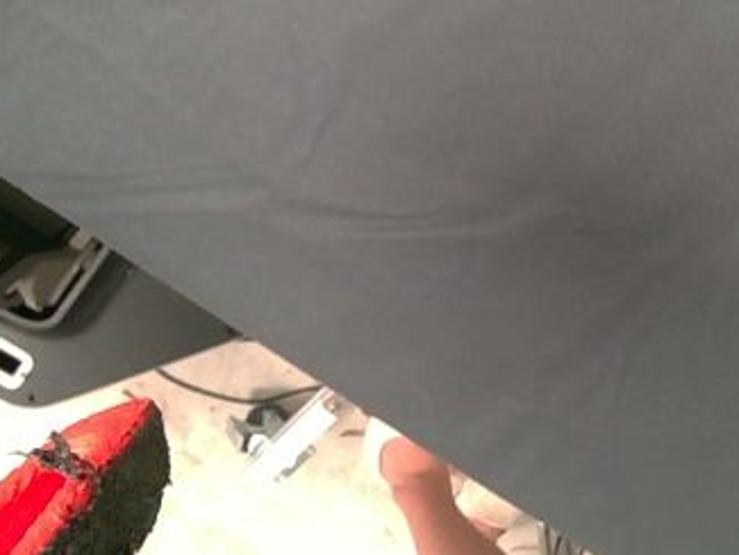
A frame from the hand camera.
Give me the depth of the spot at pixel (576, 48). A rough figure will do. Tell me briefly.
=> About 12 inches.
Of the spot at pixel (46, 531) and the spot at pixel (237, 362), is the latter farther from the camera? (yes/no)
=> yes
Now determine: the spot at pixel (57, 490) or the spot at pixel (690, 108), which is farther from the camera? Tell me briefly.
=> The farther one is the spot at pixel (690, 108).
